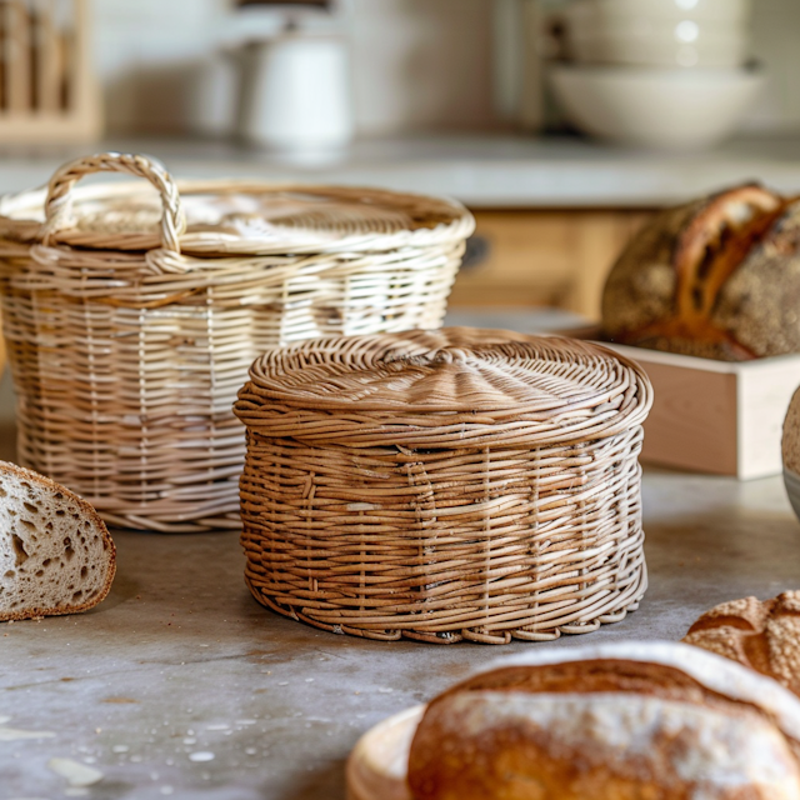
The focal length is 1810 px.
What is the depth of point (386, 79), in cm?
255.5
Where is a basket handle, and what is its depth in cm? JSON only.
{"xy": [114, 165], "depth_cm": 119.1}
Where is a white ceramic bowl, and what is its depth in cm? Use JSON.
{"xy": [655, 103], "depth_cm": 216.9}
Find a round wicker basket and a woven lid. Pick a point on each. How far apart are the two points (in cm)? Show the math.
Round wicker basket: at (445, 485), depth ≈ 107.5 cm
Woven lid: at (445, 388), depth ≈ 109.5 cm
Gap in the image plane ≈ 5.8 cm
Depth gap = 109.5 - 107.5 = 2.0 cm
Straight-line distance = √(gap in the image plane² + depth gap²) = √(5.8² + 2.0²) = 6.1 cm
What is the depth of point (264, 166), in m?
2.12
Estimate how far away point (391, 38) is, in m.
2.54
